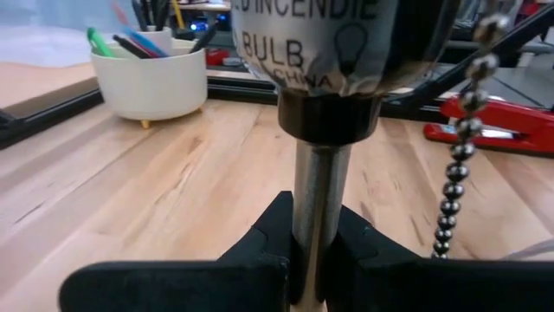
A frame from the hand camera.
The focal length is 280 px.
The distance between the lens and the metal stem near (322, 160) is 0.062m.
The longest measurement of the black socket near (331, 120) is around 0.021m.
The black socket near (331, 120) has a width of 0.010m.
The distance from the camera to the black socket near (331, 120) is 0.057m.
